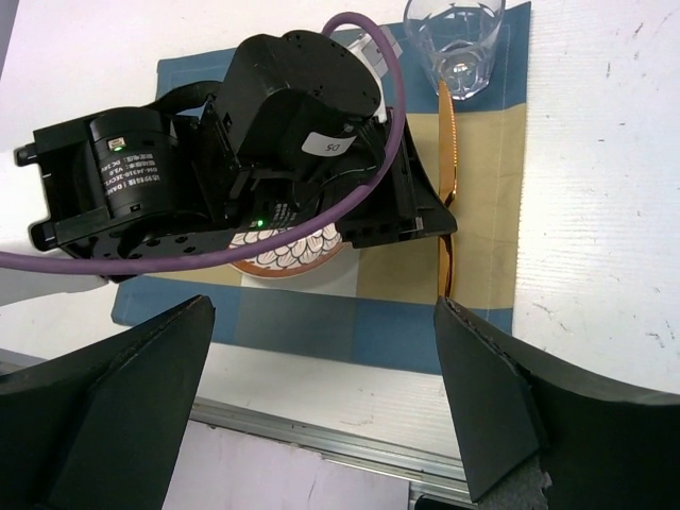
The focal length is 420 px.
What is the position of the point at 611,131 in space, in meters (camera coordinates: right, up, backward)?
(0.243, 0.116, -0.368)

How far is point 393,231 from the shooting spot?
0.307 metres

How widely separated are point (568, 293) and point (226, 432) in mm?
370

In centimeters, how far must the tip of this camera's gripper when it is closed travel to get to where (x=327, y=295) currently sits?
28.5

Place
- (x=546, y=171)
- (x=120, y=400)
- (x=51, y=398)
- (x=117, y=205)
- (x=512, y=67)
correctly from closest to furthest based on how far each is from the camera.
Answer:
1. (x=51, y=398)
2. (x=120, y=400)
3. (x=117, y=205)
4. (x=546, y=171)
5. (x=512, y=67)

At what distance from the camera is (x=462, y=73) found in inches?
15.20

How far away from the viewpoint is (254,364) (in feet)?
1.491

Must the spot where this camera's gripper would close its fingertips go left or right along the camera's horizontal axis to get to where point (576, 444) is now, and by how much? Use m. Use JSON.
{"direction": "right", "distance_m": 0.042}

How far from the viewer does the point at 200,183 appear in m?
0.221

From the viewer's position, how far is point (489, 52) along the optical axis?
1.199ft

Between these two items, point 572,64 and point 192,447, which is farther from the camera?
point 192,447

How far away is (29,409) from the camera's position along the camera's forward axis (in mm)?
62

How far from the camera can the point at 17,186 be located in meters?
0.190

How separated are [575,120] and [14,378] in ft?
1.438

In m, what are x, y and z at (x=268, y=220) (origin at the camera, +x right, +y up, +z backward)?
(-0.043, 0.024, -0.249)

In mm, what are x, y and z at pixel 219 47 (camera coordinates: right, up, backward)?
(-161, 284, -548)

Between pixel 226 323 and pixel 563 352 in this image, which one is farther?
pixel 226 323

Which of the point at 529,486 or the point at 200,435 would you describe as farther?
the point at 200,435

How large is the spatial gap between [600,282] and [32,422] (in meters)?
0.396

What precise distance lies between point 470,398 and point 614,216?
328mm

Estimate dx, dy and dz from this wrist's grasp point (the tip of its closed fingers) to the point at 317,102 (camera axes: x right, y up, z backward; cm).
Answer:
(-0.4, 8.7, -3.5)

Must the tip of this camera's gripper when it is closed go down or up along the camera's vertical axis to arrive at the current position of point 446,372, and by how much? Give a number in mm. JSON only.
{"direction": "down", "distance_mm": 20}

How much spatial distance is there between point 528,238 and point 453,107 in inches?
6.03

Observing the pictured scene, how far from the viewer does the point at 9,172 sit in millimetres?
192

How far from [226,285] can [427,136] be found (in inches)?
10.82

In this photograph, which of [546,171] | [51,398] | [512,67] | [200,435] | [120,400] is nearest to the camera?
[51,398]

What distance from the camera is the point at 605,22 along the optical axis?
0.386 m
